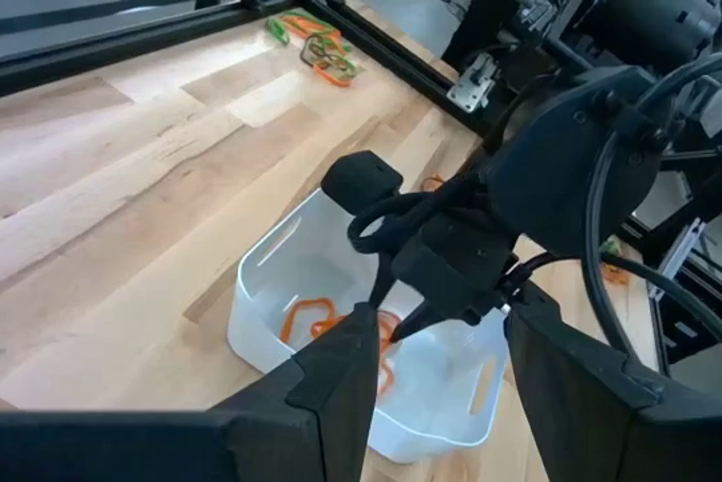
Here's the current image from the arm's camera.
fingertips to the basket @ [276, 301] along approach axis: 22.1 cm
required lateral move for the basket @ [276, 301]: Left
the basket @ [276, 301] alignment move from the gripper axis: Left: 11.8 cm, then down: 10.9 cm
